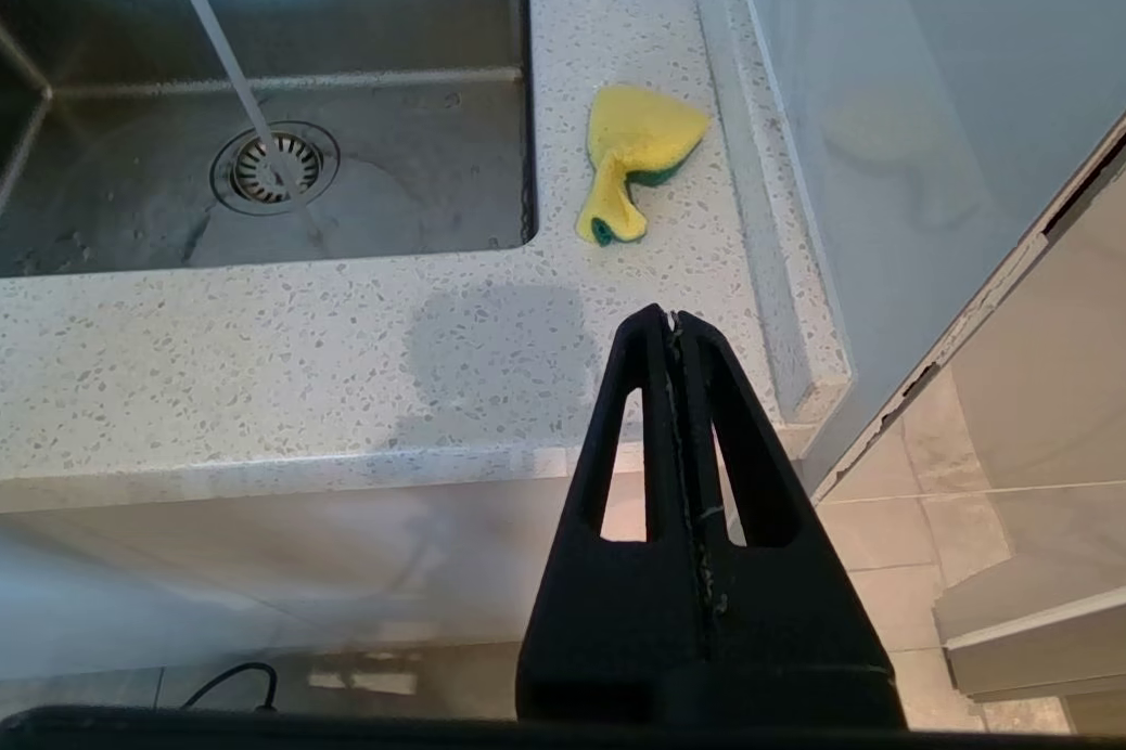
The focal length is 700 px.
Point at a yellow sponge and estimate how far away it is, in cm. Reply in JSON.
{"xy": [647, 128], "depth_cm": 32.5}
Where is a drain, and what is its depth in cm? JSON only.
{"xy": [251, 190], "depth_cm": 61.0}
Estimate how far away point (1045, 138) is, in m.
0.146
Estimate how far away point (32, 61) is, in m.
0.625
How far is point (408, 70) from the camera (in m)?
0.660
